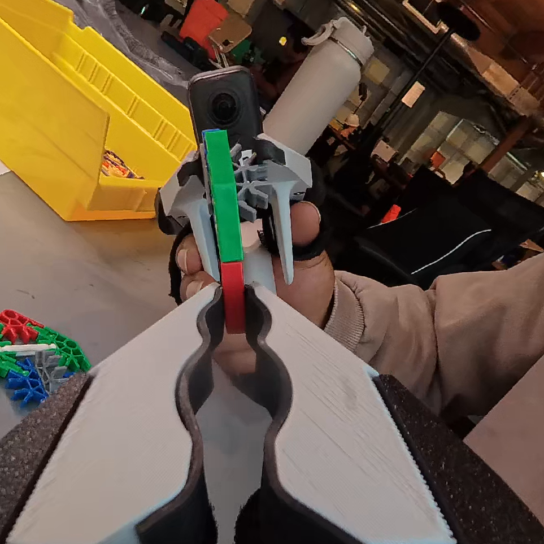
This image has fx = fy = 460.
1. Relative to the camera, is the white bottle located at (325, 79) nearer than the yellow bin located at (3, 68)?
no
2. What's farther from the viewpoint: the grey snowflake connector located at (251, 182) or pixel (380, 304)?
pixel (380, 304)
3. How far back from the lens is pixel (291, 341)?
105 mm
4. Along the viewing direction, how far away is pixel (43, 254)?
339 mm
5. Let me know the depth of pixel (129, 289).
373 mm
